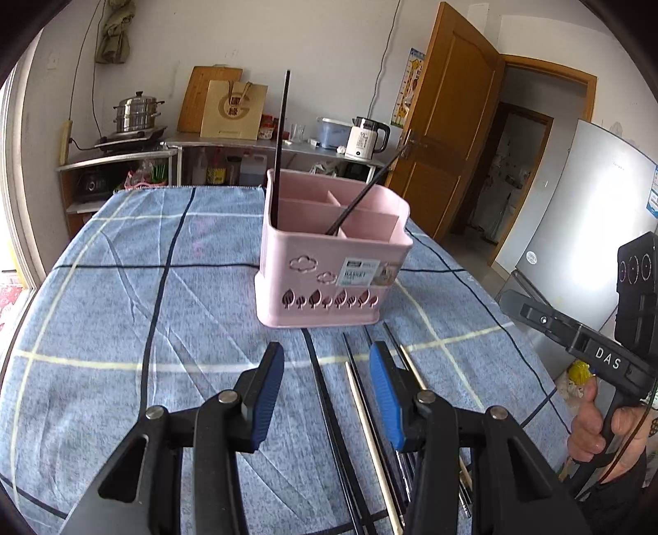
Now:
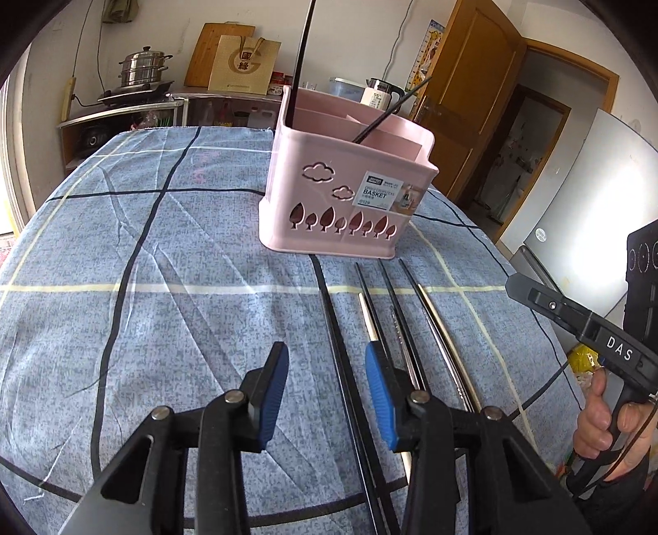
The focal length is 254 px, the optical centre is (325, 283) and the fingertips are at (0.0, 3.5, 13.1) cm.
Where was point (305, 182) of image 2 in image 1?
[292, 272]
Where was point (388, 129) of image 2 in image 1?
[366, 206]
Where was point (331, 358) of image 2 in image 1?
[322, 421]
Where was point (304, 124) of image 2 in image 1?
[288, 214]
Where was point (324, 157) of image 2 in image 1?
[307, 251]
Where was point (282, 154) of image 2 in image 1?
[270, 248]
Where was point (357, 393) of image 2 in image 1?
[345, 447]
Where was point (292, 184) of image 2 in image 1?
[281, 276]
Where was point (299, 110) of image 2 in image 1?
[282, 201]
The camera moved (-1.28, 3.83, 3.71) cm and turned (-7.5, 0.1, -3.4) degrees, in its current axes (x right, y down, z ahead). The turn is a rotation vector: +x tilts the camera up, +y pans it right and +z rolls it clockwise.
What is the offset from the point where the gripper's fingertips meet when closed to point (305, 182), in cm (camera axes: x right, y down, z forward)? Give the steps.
In image 1: (292, 272)
Lens distortion: too large to triangulate
Depth ≈ 18.7 cm
Right of the camera ≈ -1.5 cm
Down from the camera ≈ -7.9 cm
From the fingertips = (right, down, depth) − fingertips = (-1.5, -7.9, 18.7) − (0.0, 3.5, 13.1) = (-1.5, -11.4, 5.6) cm
Between the fingers? no
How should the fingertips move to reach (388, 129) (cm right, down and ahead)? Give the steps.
In image 1: (366, 206)
Lens distortion: too large to triangulate
Depth ≈ 24.2 cm
Right of the camera ≈ 7.2 cm
Down from the camera ≈ -17.3 cm
From the fingertips = (right, down, depth) − fingertips = (7.2, -17.3, 24.2) − (0.0, 3.5, 13.1) = (7.2, -20.8, 11.1) cm
Between the fingers? no
